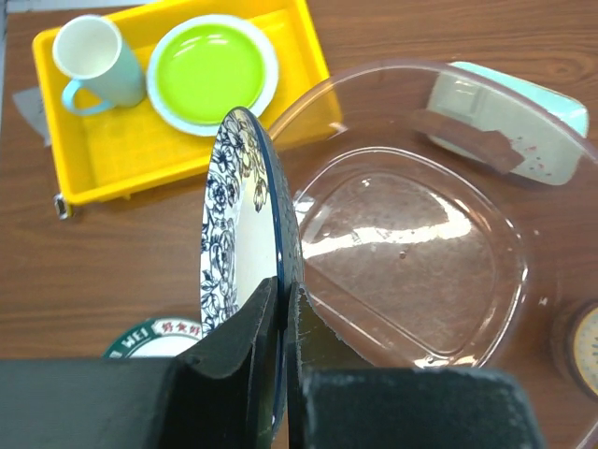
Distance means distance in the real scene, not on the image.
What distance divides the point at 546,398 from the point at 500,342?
3.58 inches

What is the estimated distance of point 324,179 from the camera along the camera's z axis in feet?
1.696

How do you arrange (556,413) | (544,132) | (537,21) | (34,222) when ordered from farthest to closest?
(537,21) > (34,222) > (556,413) > (544,132)

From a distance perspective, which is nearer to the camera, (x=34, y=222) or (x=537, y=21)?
(x=34, y=222)

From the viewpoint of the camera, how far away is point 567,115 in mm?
510

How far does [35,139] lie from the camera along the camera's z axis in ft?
1.746

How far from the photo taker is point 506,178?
0.468m

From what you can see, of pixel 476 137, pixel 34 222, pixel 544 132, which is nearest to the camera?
pixel 544 132

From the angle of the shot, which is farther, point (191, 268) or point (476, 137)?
point (191, 268)

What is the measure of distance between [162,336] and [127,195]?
19.5 centimetres

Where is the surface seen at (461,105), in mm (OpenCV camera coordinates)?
(172, -134, 398)

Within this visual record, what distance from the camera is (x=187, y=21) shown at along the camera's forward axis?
0.503 metres

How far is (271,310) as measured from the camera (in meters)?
0.107

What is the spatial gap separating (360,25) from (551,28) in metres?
0.293

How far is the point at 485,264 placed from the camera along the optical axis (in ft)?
1.641

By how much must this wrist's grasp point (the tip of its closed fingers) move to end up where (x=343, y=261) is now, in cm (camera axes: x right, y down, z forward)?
(6.1, 2.2, 35.3)

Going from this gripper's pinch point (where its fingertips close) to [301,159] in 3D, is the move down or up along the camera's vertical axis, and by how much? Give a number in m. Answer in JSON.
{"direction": "up", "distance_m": 0.115}

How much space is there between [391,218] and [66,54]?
0.467 metres

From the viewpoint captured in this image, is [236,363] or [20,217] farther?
[20,217]

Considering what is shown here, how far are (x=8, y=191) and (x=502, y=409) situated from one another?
26.23 inches

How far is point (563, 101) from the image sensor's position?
19.95 inches

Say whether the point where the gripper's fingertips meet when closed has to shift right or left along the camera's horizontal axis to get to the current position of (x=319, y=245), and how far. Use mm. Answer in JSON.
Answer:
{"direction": "right", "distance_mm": 28}

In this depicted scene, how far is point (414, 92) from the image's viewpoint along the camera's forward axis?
404mm

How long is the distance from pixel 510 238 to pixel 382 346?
23.3 cm

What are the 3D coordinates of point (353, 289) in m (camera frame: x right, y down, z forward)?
(0.066, 0.084, 0.497)

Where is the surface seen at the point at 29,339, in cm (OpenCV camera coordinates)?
(-37.6, 15.2, 49.1)

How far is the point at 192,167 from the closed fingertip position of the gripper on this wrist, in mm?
356
